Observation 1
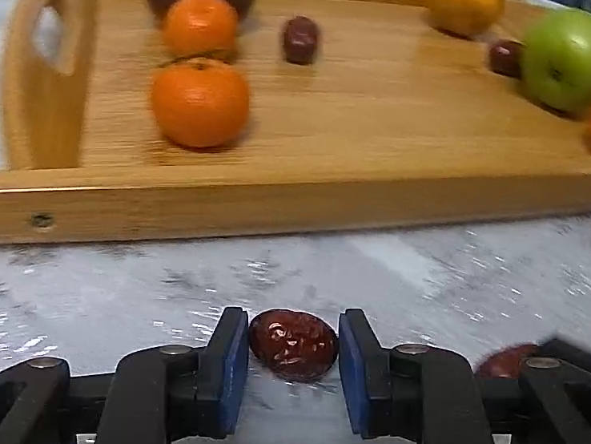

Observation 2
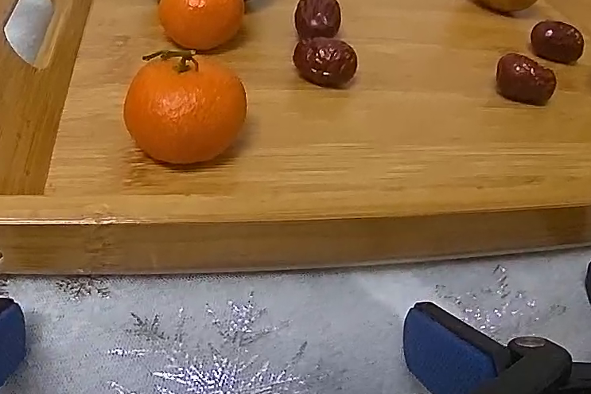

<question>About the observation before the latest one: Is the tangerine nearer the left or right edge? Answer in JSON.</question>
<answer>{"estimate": "left"}</answer>
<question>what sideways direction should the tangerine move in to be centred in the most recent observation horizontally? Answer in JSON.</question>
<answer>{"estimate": "right"}</answer>
